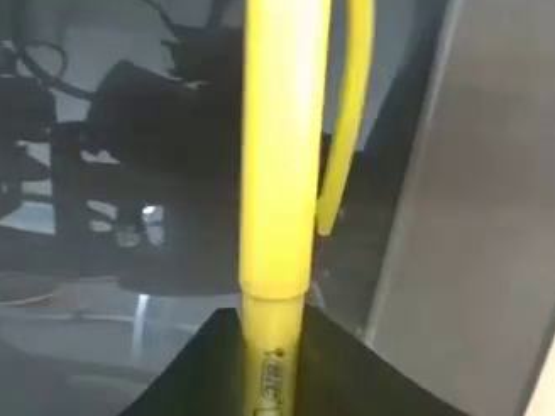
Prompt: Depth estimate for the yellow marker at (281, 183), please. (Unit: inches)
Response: Roughly 3.2 in.

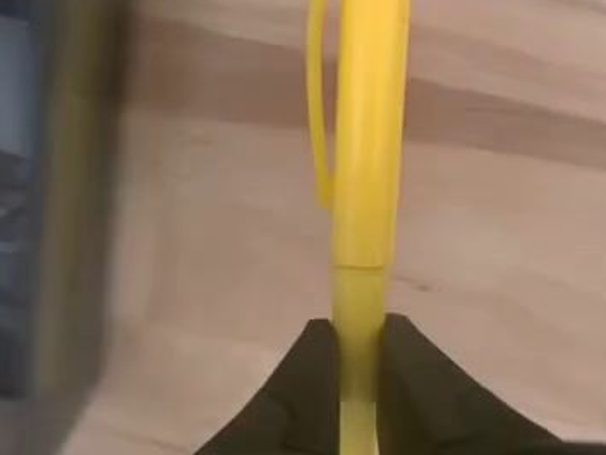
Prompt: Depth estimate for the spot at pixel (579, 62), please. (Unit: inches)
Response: Roughly 6.1 in.

